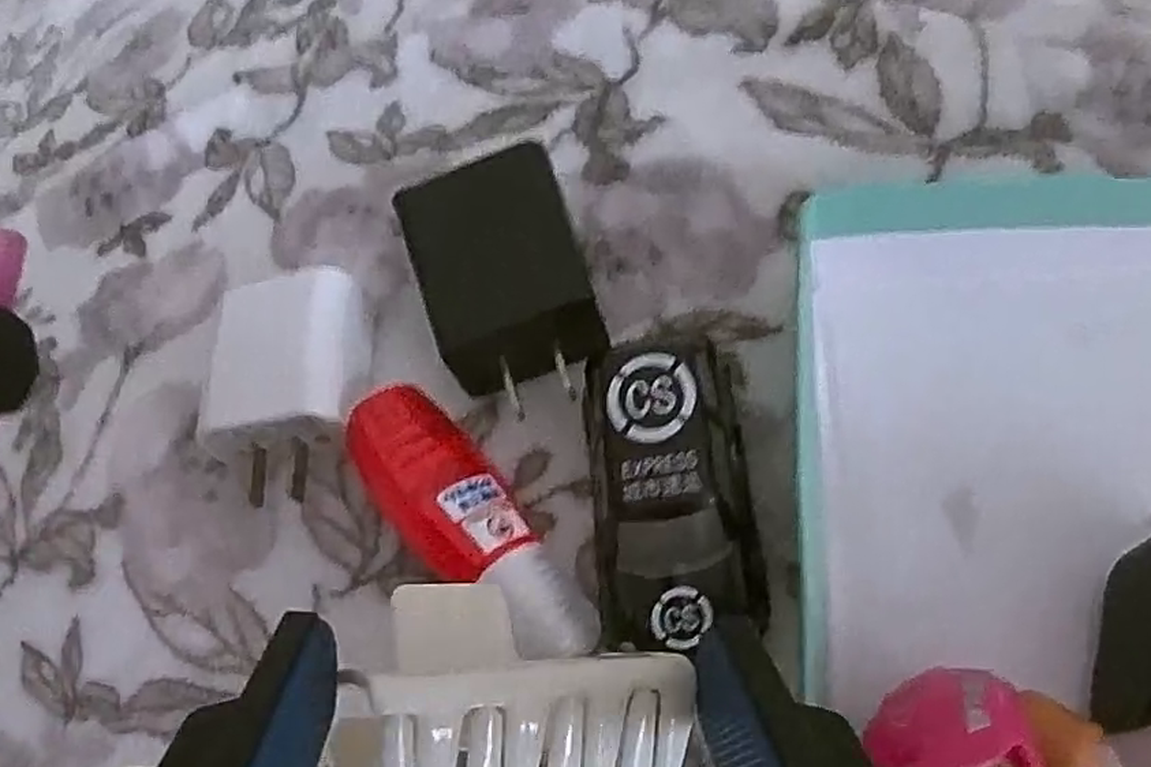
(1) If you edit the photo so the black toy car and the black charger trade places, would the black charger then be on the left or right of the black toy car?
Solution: right
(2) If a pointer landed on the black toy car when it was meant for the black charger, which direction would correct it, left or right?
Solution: left
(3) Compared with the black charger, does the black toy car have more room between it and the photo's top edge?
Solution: yes
